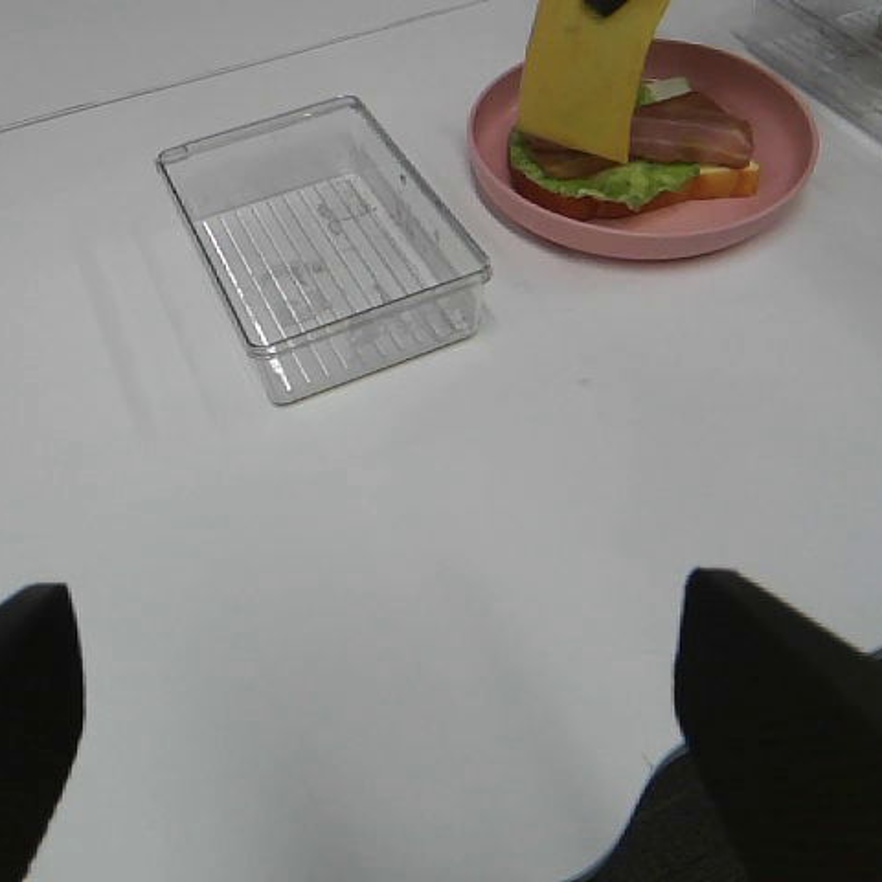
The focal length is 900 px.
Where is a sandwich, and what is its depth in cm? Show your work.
Position in the image: (603, 146)
Opposite edges: (520, 110), (726, 110)
Apparent size = 726 − 520 = 206 px
Actual size ≈ 13.1 cm
Distance = focal length × actual size ÷ apparent size = 900 × 13.1 ÷ 206 = 57.2 cm
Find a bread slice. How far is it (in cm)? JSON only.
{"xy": [717, 182], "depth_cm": 54.7}
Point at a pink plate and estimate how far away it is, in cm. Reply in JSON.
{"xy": [689, 228], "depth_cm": 53.8}
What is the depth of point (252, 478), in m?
0.447
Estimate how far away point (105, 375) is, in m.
0.499
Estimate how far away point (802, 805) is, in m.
0.092
